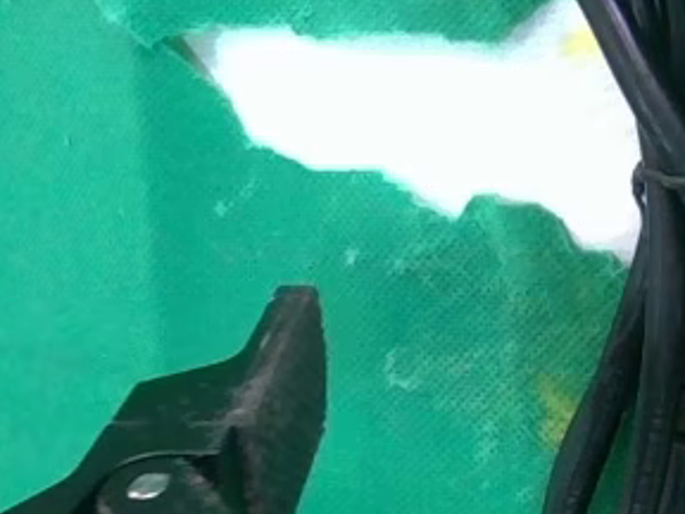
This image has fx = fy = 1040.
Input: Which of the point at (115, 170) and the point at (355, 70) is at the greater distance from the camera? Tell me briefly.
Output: The point at (115, 170) is further away.
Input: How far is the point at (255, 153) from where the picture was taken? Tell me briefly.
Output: It's about 20.1 cm away.
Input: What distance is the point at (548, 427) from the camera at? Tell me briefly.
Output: 17.9 cm, roughly.
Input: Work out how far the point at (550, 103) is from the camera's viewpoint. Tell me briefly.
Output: Depth: 17.0 cm.
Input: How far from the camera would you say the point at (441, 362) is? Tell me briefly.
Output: Looks like 18.8 cm.
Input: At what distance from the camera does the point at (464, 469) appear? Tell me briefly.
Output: The point at (464, 469) sits about 19.0 cm away.
